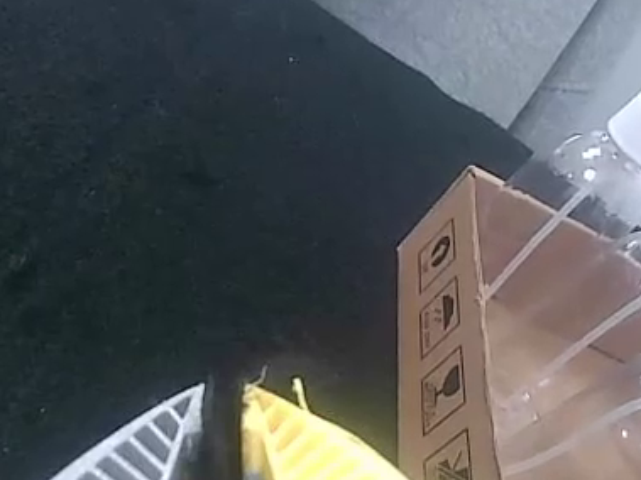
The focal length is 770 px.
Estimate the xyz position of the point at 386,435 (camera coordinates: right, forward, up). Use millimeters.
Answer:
(24, 273, -70)

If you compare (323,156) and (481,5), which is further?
(481,5)

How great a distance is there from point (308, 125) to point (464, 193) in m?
0.098

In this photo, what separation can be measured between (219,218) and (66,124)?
0.067 m

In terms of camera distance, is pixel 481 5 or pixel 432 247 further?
pixel 481 5

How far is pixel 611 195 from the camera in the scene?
0.885 feet

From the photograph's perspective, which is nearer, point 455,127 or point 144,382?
point 144,382

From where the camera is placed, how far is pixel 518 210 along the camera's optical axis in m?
0.302

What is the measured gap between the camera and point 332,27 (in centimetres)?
43.9

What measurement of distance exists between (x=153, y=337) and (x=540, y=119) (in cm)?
52.8

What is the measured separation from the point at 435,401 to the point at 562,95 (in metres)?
0.492

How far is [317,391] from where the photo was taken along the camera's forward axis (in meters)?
0.271

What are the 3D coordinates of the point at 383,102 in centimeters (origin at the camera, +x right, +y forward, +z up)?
(3.4, 41.9, 7.4)

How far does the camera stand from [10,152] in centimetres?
26.5

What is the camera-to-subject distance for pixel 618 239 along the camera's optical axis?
0.275m

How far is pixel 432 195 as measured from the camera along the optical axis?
1.273 feet

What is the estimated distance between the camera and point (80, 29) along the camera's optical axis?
325 millimetres

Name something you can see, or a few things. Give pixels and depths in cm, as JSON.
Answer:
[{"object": "box", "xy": [459, 360], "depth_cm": 25.1}]
